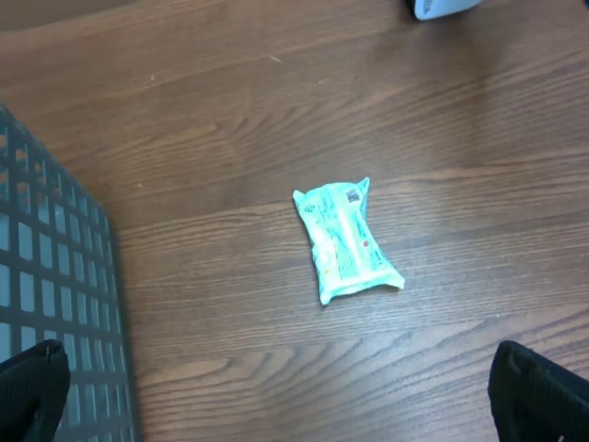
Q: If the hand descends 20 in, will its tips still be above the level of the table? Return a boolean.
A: false
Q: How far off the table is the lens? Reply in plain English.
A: The lens's height over the table is 16.5 in.
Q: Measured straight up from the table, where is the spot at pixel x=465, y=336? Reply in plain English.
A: Relative to the table, the height of the spot at pixel x=465, y=336 is 0.0 in.
